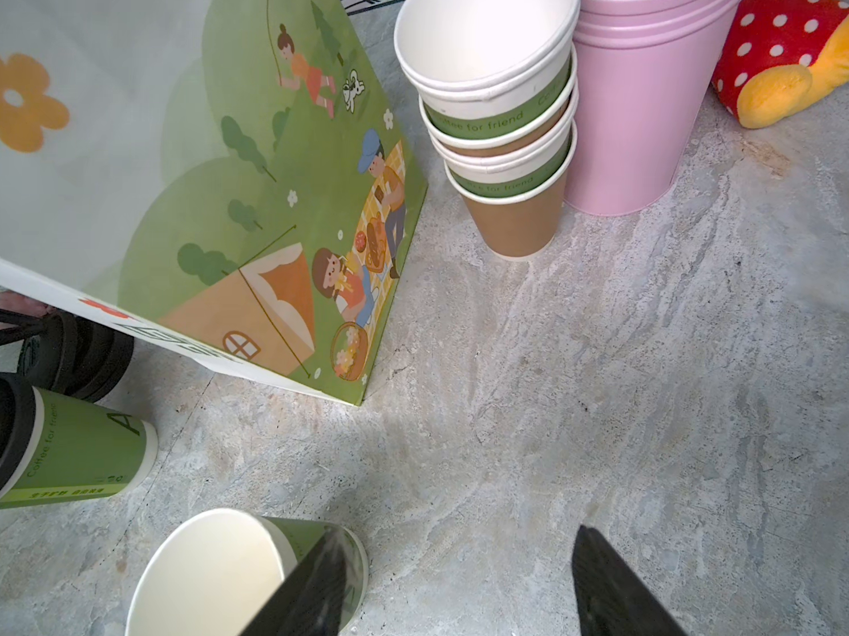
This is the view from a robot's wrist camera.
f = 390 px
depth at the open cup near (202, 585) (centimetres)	19.7
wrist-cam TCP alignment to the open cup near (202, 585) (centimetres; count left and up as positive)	[+12.9, -11.0]
